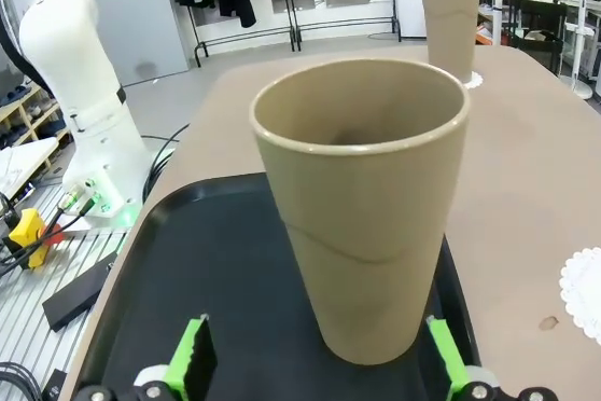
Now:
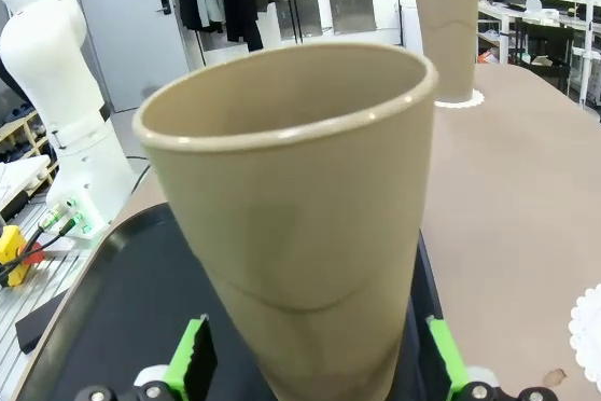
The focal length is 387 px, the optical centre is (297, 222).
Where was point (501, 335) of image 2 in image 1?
[503, 290]
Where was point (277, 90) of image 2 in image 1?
[336, 95]
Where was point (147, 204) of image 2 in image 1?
[182, 182]
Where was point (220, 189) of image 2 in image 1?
[337, 180]
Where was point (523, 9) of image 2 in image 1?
out of view
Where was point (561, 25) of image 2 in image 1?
[555, 1]
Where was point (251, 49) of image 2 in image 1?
[245, 24]
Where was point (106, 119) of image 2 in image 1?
[122, 101]
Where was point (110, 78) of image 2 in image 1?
hidden
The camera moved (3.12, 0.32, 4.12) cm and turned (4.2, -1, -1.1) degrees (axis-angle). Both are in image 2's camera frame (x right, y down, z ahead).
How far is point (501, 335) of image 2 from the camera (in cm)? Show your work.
Match in image 1: (503, 290)
Lens distortion: too large to triangulate
Depth ≈ 20.1 cm
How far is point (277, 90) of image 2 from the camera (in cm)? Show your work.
Match in image 1: (336, 95)
Lens distortion: small
Without the rotation = (336, 95) rotated by (-4.2, 1, 1.1) degrees = (344, 126)
Parallax in x = 344 - 277 = 67 px
Pixels from centre = 344 - 297 = 47 px
Depth = (focal length × move right - pixels from centre × move ahead) / parallax = (387 × 3.12 - 47 × 4.12) / 67 = (1207.44 - 193.64) / 67 = 1013.8 / 67 = 15.1 cm
